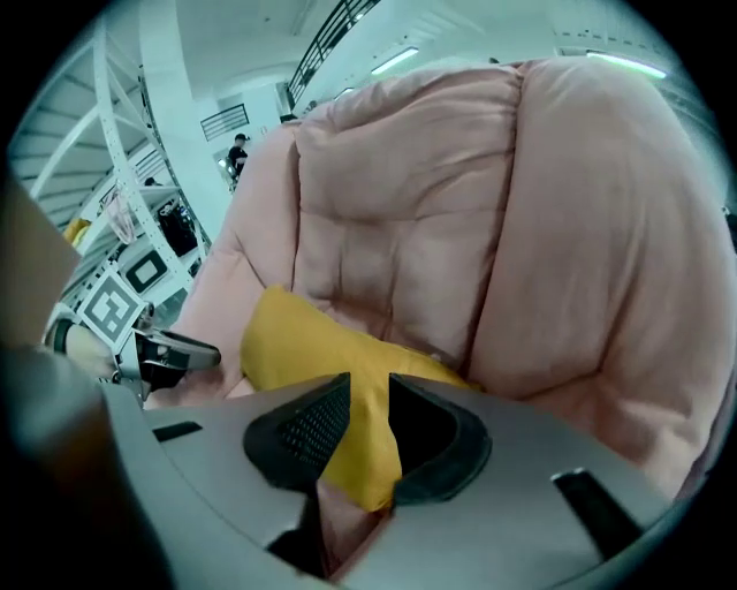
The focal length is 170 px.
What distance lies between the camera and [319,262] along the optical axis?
0.988ft

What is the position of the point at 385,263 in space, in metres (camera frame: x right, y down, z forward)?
(0.024, -0.039, 0.236)

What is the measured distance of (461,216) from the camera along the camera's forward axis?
0.162m

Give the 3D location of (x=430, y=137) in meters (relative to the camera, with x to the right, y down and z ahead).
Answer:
(0.065, -0.159, 0.139)

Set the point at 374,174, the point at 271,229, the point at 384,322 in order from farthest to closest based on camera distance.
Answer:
the point at 271,229 → the point at 384,322 → the point at 374,174

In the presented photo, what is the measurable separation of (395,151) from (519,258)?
16.7 cm

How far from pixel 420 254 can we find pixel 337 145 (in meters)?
0.189

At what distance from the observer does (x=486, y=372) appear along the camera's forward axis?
0.429 ft

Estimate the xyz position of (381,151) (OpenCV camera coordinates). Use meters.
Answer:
(0.017, -0.164, 0.170)

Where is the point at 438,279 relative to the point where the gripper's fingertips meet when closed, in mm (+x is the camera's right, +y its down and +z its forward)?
(86, -67, 79)

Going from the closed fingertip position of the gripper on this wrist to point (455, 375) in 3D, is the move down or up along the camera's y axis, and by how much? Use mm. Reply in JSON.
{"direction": "down", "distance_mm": 38}

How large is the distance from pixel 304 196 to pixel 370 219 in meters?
0.156

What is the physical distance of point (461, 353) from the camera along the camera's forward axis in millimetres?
172

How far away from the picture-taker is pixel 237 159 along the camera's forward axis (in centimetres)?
200.1

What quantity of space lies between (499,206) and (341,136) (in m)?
0.215

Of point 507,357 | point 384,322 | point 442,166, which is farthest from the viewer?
point 384,322

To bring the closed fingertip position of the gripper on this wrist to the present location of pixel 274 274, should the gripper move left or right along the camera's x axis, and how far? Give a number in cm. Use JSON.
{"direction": "left", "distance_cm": 18.5}

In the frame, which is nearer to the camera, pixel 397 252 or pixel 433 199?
pixel 433 199

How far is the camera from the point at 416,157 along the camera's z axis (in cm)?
15.6

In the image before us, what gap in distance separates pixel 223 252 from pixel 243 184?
0.481 feet

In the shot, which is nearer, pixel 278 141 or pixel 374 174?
pixel 374 174

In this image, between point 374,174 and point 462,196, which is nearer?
point 462,196

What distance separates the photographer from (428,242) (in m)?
0.191

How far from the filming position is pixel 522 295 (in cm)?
10.3

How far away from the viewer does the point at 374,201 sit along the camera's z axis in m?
0.212

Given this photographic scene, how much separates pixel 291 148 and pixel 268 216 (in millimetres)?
147

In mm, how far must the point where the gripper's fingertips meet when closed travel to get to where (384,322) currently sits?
156
